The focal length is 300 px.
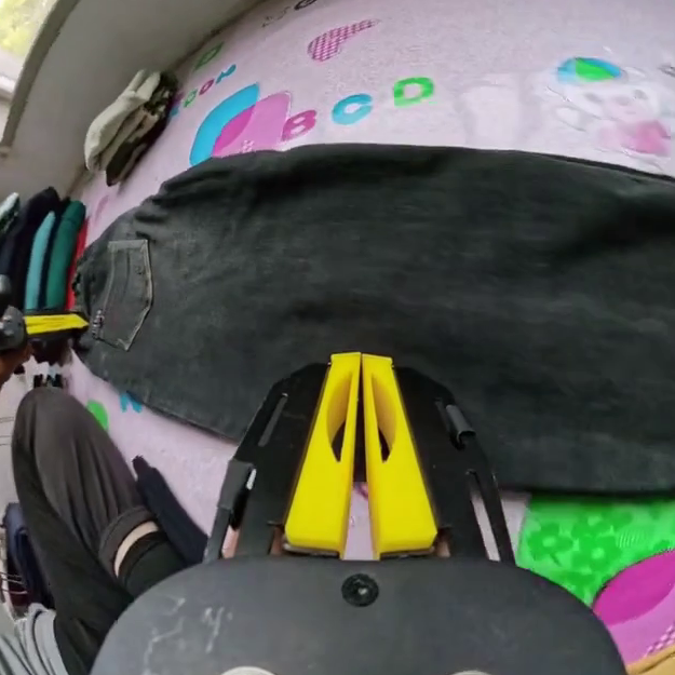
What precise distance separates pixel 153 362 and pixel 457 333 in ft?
1.324

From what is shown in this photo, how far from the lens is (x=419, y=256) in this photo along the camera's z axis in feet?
0.738

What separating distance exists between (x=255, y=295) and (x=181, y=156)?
448 millimetres

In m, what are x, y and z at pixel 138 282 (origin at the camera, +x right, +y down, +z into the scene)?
(-0.336, -0.095, 0.453)

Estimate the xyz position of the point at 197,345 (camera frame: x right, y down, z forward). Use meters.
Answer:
(-0.169, 0.008, 0.347)

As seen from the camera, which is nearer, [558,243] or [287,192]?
[558,243]

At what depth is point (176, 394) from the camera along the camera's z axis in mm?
360

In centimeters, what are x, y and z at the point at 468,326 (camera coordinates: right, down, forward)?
(8.9, -0.8, 19.6)

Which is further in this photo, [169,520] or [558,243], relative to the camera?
[169,520]

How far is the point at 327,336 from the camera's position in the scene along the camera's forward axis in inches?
10.05

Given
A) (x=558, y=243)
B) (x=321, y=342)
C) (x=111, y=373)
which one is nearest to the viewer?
(x=558, y=243)

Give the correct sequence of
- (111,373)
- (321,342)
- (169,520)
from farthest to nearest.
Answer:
(111,373), (169,520), (321,342)

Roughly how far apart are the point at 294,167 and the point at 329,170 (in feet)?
0.132

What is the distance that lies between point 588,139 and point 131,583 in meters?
0.687

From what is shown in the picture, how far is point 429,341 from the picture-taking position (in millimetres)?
211

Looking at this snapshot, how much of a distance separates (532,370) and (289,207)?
26.4 centimetres

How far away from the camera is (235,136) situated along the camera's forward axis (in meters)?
0.419

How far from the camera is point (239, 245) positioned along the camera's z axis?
12.95 inches

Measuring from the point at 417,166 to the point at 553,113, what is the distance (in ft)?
0.501

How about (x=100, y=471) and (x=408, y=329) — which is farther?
(x=100, y=471)

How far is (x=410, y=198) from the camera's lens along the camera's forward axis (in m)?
0.233

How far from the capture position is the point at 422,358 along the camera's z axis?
213mm

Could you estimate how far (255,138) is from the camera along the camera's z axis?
0.391m
